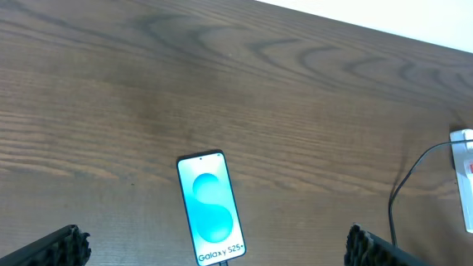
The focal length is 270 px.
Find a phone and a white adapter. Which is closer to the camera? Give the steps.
Phone: at (214, 223), depth ≈ 39.3 cm
White adapter: at (466, 150), depth ≈ 53.0 cm
Depths: 39.3 < 53.0
Answer: phone
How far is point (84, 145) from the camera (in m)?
0.378
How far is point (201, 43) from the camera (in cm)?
45.7
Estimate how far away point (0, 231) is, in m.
0.332
